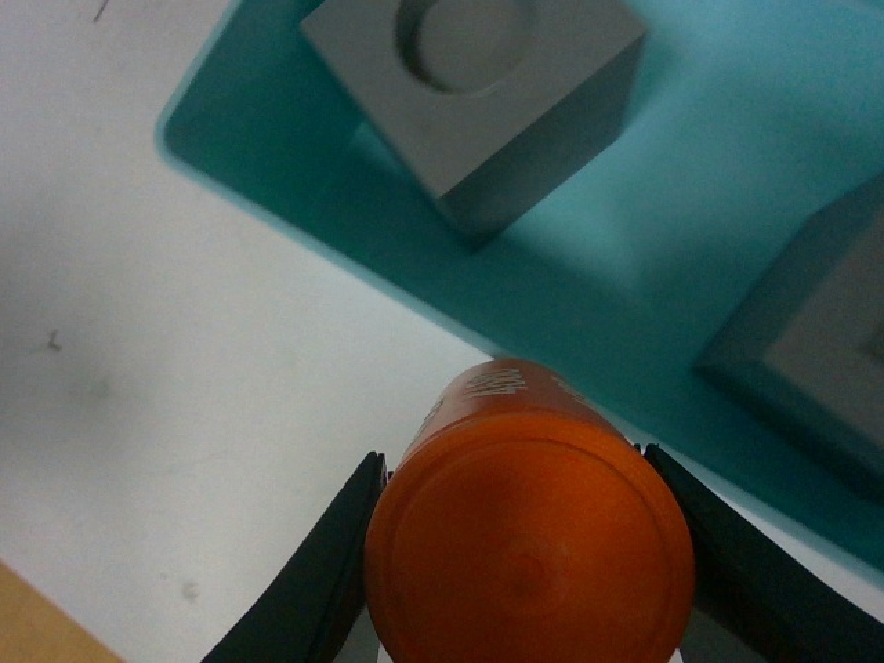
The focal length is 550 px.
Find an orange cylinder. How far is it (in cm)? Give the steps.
Location: (528, 546)
Edge pixels: (375, 511), (681, 511)
Size in the image = 681 − 375 = 306 px
Physical size ≈ 4.2 cm
Depth = focal length × physical size / size in the image = 550 × 4.2 / 306 = 7.5 cm
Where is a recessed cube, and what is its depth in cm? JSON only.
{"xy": [477, 90], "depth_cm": 19.8}
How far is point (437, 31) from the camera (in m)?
0.209
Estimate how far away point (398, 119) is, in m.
0.197
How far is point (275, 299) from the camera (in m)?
0.284
